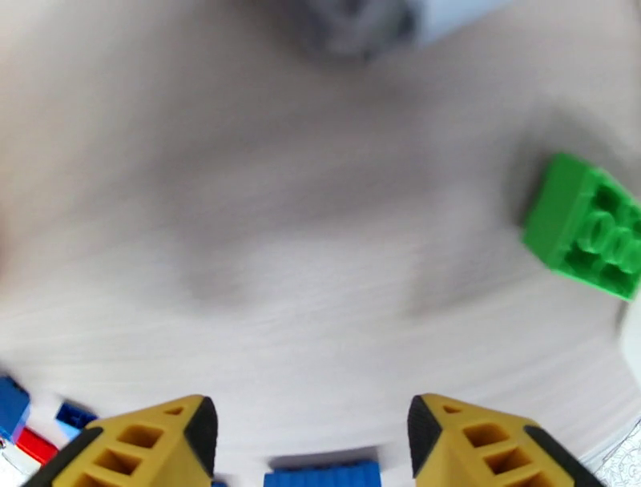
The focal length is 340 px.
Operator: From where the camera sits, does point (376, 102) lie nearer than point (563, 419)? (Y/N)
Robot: Y
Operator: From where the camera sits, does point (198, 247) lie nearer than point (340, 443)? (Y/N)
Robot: Y
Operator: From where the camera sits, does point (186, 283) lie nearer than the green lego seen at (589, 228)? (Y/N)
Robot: N
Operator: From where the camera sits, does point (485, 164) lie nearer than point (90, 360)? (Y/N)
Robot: Y
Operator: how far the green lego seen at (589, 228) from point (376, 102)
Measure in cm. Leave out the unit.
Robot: 6.8
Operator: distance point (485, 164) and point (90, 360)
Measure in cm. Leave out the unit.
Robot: 17.2
